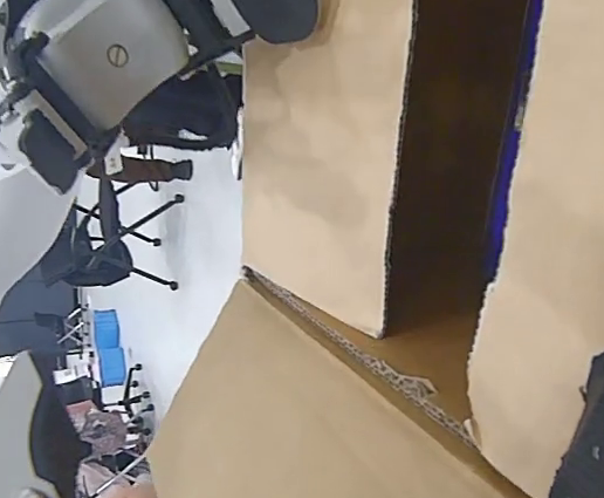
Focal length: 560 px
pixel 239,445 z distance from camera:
23.3 cm.
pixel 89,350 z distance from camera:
427.0 cm.
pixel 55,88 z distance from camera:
22.9 cm.
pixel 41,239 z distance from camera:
39.9 cm.
